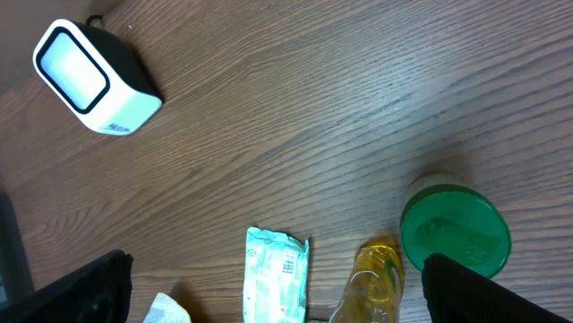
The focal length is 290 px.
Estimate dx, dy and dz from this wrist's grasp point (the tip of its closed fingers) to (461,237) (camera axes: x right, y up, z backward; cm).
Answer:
(11.7, -1.6, -9.5)

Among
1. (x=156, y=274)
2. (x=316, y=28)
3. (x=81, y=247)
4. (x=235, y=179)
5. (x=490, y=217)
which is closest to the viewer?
(x=490, y=217)

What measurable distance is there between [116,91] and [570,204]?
0.449 meters

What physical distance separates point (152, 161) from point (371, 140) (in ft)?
0.964

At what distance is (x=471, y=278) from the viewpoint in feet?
0.242

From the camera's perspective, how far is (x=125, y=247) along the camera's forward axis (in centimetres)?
44.4

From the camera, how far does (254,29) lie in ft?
1.057

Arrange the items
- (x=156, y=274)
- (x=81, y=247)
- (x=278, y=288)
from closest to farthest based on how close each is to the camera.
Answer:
(x=278, y=288) < (x=156, y=274) < (x=81, y=247)

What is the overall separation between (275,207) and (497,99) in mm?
236

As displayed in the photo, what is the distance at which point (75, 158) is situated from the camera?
1.544 ft

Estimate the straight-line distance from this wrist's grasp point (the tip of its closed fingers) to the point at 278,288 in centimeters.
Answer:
24.5

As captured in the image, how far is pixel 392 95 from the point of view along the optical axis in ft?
0.898

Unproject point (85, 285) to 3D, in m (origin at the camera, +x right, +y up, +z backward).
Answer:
(-0.051, -0.032, -0.073)

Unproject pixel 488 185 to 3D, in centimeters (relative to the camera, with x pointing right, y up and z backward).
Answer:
(17.8, -2.2, -25.1)

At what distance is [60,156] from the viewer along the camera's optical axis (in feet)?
1.596

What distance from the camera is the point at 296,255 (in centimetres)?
30.8

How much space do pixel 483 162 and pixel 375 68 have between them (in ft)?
0.417

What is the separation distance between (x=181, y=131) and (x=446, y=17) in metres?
0.315

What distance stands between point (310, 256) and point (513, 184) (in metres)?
0.203

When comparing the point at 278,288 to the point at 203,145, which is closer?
the point at 278,288

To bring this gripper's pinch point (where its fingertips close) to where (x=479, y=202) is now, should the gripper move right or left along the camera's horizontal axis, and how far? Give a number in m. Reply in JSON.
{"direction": "right", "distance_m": 0.125}

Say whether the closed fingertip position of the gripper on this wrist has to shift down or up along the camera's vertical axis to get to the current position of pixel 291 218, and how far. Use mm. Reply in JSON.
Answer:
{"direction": "down", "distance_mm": 31}

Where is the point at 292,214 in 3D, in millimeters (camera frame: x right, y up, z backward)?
(9, -61, -328)

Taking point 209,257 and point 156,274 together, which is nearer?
point 209,257

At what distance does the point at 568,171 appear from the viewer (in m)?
0.229

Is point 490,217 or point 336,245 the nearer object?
point 490,217

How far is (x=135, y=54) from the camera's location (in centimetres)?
39.5
